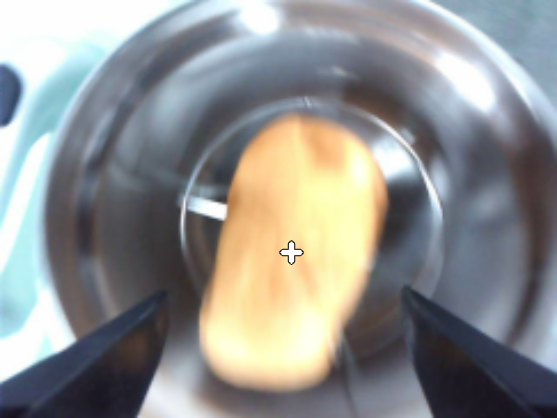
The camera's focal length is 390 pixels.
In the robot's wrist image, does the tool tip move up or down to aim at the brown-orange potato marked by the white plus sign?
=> up
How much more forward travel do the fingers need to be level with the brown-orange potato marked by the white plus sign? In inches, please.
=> around 0.4 inches
